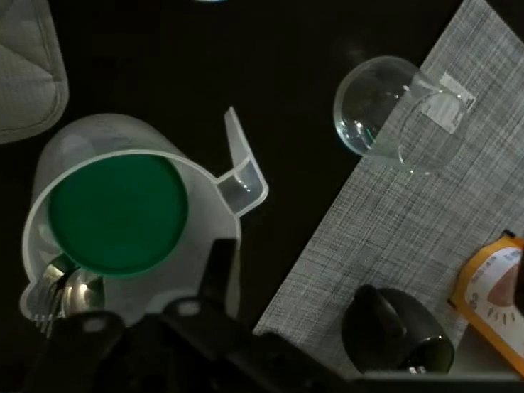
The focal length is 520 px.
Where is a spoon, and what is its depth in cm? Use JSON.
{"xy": [83, 293], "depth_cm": 32.8}
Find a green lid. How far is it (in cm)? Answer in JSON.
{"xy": [118, 210], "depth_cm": 33.2}
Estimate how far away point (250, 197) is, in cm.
35.3
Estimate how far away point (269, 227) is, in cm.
51.9
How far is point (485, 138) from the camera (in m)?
0.601
